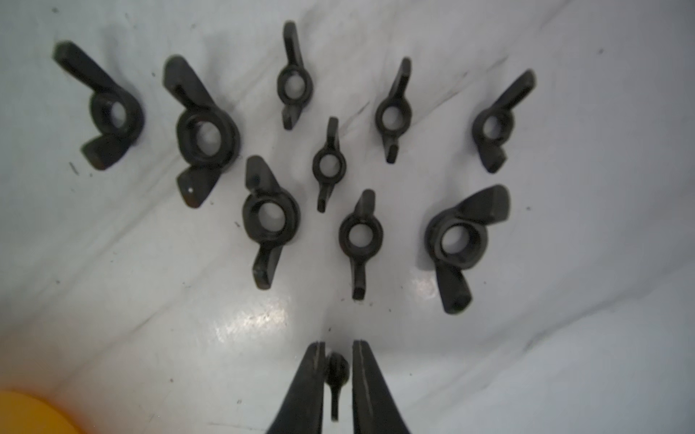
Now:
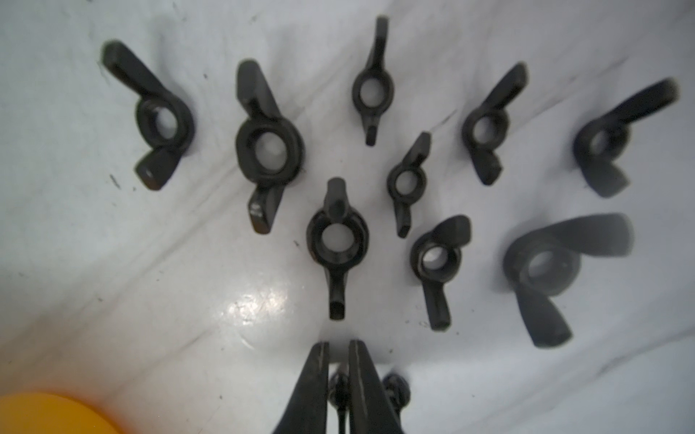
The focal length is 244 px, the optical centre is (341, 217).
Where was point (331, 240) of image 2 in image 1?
[267, 220]
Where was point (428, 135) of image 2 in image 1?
[336, 119]
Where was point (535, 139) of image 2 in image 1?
[439, 126]
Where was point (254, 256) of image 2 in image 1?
[199, 237]
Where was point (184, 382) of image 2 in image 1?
[136, 364]
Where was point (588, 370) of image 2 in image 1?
[515, 346]
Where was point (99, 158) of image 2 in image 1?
[60, 147]
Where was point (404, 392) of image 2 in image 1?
[344, 371]
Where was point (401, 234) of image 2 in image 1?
[320, 209]
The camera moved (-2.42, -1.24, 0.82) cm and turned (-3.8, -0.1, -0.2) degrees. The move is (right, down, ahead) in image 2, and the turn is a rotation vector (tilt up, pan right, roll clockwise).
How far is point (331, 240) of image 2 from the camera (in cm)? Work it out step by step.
In image 1: (267, 220)
Lens distortion: small
Corrected for the turn = (267, 220) rotated by (3.8, 0.1, 0.2) degrees = (267, 204)
Shift in x = 267 - 331 = -64 px
Pixels from centre = 267 - 341 = -74 px
Depth = (focal length * move right - pixels from centre * move ahead) / shift = (244 * (-2.42) - (-74) * 0.82) / (-64) = (-590.48 - (-60.68)) / (-64) = -529.8 / (-64) = 8.3 cm
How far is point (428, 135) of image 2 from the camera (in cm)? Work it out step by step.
In image 1: (336, 119)
Lens distortion: small, but non-square pixels can throw off triangulation
Depth: about 6.3 cm
